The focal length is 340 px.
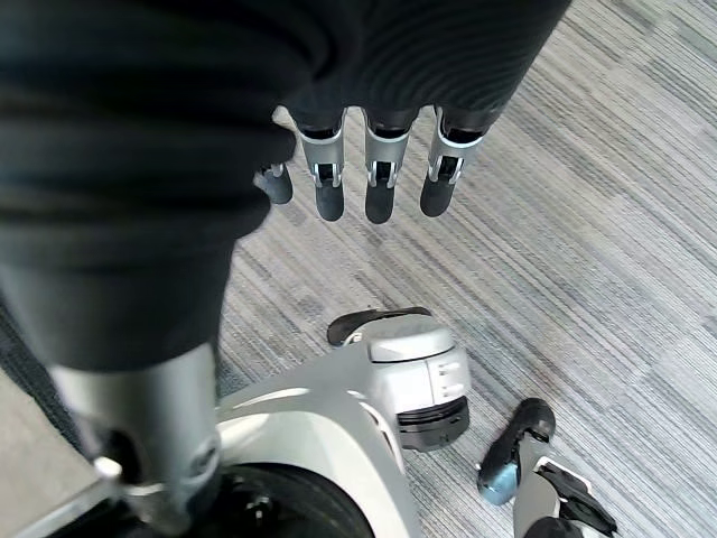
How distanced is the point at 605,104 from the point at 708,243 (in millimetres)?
307

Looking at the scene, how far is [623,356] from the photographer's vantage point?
1.892ft

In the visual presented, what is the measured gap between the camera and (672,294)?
581mm

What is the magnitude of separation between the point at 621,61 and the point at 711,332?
1.694ft

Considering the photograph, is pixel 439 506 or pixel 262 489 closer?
pixel 262 489

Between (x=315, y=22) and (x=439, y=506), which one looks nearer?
(x=315, y=22)

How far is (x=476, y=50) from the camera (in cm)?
6.8

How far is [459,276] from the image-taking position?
0.597 meters

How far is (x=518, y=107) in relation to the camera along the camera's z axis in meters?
0.622

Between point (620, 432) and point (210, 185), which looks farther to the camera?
point (620, 432)

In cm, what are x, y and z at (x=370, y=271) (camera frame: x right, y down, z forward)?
(3.8, -1.9, 61.0)

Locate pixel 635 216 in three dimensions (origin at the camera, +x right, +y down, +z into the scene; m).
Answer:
(0.507, -0.116, 0.595)

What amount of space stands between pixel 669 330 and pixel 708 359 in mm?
83

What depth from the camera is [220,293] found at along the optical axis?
6.7 cm

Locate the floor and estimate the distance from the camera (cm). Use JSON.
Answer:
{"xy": [594, 168], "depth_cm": 60.7}

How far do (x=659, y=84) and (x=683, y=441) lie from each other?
63.8 cm

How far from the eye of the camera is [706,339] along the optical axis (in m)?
0.571

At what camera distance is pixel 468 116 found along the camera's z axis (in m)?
0.101
